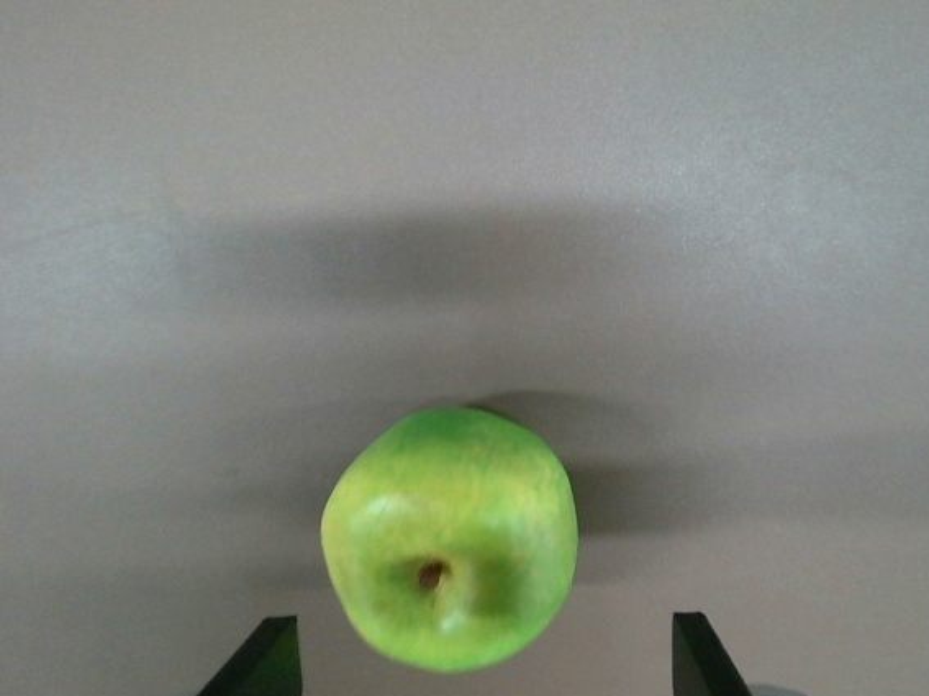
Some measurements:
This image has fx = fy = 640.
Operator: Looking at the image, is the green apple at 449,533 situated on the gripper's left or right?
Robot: left
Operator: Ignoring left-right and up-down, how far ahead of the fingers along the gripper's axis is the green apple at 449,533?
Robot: 1.8 cm
